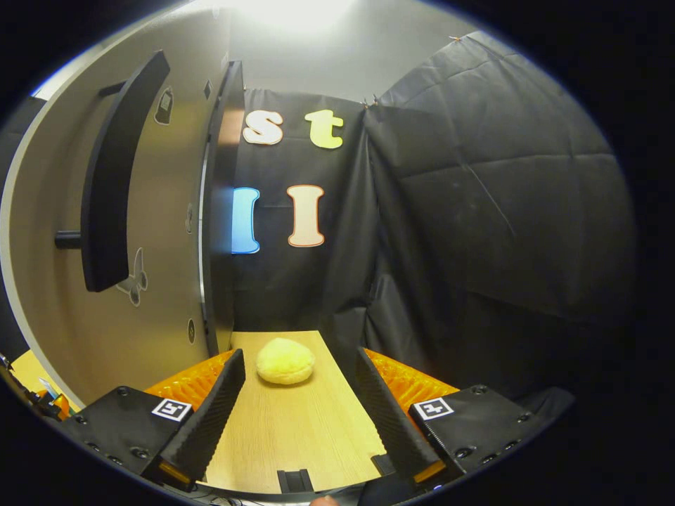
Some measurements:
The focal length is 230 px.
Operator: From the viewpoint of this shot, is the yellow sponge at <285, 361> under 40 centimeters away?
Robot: no
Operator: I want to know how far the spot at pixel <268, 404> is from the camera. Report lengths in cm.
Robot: 42.9 centimeters
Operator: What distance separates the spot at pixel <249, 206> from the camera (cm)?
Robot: 78.4 centimeters
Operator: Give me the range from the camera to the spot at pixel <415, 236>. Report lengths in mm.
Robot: 740 millimeters
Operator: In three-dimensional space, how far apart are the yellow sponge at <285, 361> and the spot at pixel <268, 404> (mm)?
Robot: 146 millimeters
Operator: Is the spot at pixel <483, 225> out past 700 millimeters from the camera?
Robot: no
